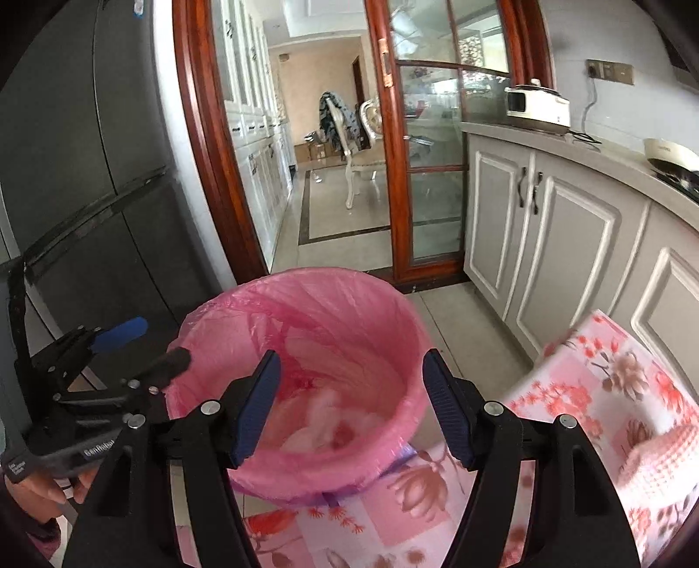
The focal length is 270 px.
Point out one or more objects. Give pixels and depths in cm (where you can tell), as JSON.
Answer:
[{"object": "pink floral cloth", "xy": [612, 376]}, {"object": "pink foam net", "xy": [660, 455]}, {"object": "pink bag", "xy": [393, 315], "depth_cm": 25.6}, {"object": "dark fridge", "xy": [88, 175]}]

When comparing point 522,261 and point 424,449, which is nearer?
point 424,449

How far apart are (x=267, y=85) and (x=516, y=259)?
9.282 ft

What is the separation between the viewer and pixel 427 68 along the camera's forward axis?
2.694 feet

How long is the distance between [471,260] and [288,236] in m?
1.466

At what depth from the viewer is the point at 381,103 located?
0.882m

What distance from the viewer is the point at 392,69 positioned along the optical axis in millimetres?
788

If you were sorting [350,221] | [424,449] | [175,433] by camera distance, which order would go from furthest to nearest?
[350,221], [424,449], [175,433]

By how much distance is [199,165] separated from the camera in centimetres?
81.6

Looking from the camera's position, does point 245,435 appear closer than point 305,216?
Yes

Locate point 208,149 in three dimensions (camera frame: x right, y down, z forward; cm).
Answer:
(-55.0, -53.3, 82.4)

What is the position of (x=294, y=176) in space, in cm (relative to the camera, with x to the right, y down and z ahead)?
(-92.5, -177.6, 396.2)

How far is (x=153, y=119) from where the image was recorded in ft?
1.972

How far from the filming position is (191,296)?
869 millimetres

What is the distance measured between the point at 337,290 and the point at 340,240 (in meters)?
1.638

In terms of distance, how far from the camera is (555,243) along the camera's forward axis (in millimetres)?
570

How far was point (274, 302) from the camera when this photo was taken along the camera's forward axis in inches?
12.37

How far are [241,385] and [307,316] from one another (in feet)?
0.799
